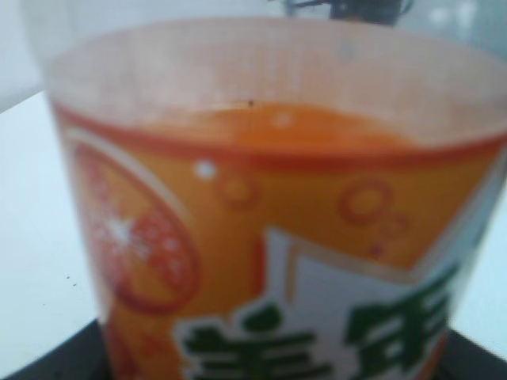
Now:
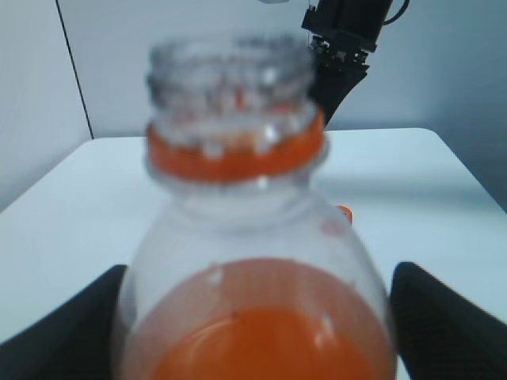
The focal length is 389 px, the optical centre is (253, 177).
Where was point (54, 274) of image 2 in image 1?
[16, 184]
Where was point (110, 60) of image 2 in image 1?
out of view
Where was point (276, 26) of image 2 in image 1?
out of view
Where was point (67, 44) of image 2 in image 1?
out of view
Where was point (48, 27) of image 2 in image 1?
out of view
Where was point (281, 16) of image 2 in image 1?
out of view
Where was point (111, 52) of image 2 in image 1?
out of view
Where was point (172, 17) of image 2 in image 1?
out of view
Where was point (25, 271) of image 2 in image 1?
out of view
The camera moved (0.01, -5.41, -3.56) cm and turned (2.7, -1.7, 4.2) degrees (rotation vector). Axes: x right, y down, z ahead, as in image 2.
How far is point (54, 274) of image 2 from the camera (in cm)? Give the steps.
Match in image 1: (16, 184)
Lens distortion: small
Without the rotation = (16, 184) rotated by (-2.7, 1.7, -4.2) degrees = (33, 219)
Disparity in y = 219 - 274 = -55 px
Pixels from centre = 219 - 177 = 42 px
Depth = (focal length * move down - pixels from centre * move ahead) / disparity = (389 * (-5.41) - 42 * (-3.56)) / (-55) = (-2104.49 - (-149.52)) / (-55) = -1954.97 / (-55) = 35.5 cm
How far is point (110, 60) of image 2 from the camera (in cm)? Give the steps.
Match in image 1: out of view, so can't triangulate
Depth: about 66.7 cm
